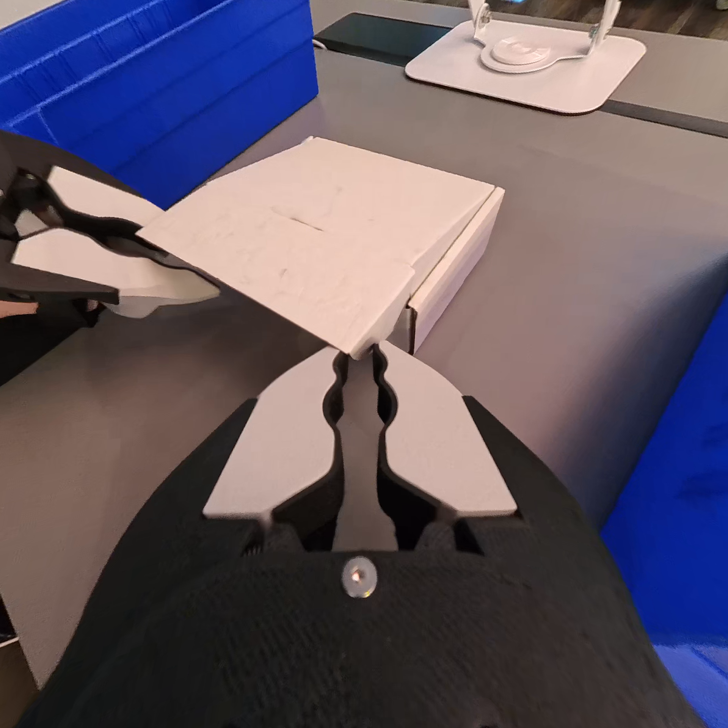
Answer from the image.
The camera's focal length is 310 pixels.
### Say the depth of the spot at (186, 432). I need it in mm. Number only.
198

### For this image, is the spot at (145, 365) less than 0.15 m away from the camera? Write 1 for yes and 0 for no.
0

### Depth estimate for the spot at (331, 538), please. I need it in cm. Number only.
16.1

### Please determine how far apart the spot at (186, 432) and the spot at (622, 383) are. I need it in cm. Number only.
27.0

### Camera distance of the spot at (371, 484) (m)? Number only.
0.171

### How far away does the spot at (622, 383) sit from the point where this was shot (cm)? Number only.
17.9

